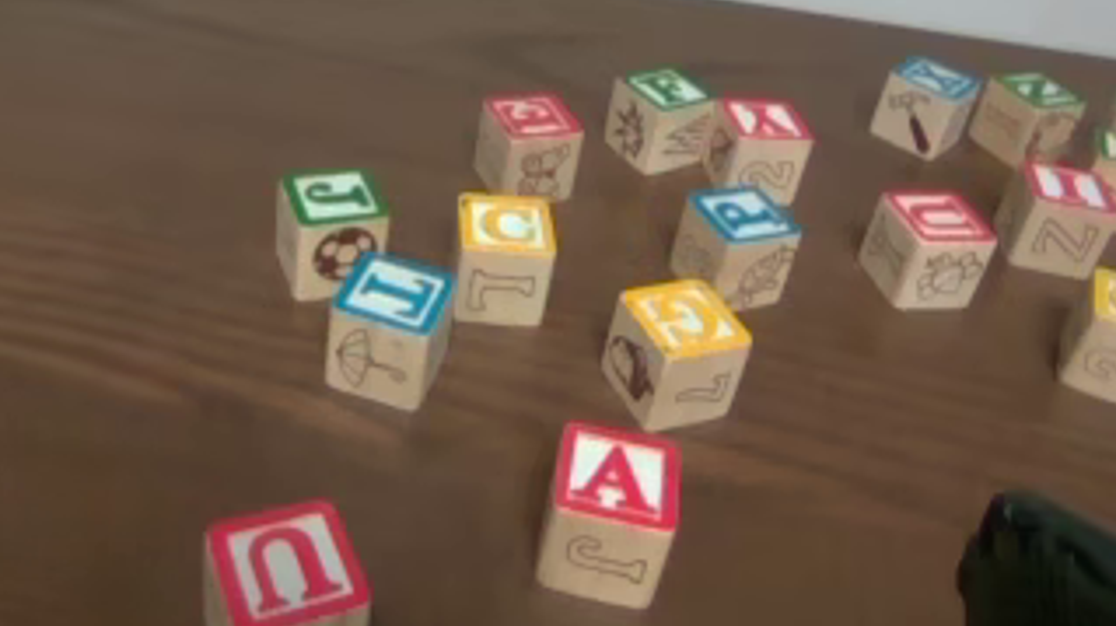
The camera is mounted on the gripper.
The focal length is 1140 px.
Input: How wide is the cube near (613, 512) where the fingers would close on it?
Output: I'd put it at 30 millimetres.
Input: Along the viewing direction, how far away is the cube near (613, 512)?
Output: Its depth is about 273 millimetres.
